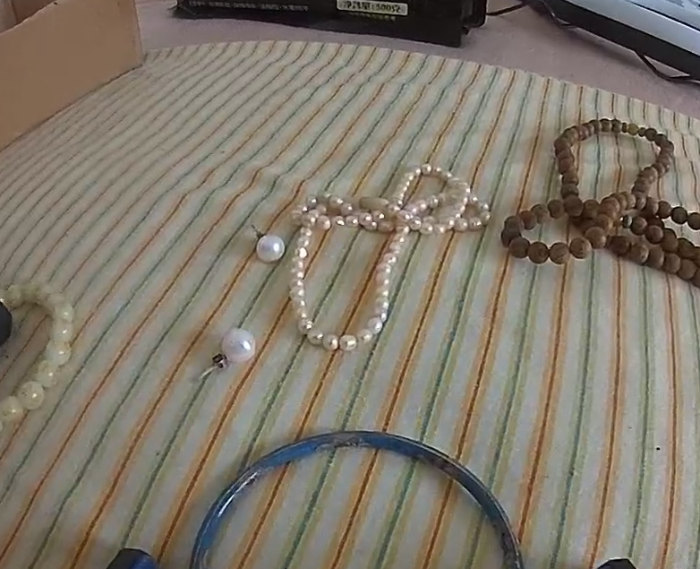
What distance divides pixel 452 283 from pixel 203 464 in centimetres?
8.7

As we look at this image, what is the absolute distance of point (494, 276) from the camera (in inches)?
6.42

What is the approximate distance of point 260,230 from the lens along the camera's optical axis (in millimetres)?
178

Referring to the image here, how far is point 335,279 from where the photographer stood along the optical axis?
162mm

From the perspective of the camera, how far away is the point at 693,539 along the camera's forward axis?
10.3cm

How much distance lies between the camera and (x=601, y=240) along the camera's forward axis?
6.18 inches

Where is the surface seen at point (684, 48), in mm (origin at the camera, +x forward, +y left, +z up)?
(300, -218, 173)

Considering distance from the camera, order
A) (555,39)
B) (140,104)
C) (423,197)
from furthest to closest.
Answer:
(555,39)
(140,104)
(423,197)

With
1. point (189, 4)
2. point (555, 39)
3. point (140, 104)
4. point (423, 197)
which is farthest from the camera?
point (189, 4)

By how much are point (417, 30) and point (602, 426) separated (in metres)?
0.28

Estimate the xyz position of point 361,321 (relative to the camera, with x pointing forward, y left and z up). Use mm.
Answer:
(151, -3, -10)

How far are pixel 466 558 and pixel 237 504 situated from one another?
52mm

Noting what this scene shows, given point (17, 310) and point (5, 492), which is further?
point (17, 310)

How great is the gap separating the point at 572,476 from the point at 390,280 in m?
0.07

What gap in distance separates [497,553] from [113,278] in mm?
138

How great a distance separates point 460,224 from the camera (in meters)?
0.18

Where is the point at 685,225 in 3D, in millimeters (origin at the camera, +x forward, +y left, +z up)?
(187, -129, 29)

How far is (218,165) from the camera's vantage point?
20.9 centimetres

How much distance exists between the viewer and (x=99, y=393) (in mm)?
134

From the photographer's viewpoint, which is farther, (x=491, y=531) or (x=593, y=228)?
(x=593, y=228)

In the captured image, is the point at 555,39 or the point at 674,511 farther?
the point at 555,39

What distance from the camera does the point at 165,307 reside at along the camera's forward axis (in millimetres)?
156

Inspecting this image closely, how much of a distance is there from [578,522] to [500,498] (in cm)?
1.9
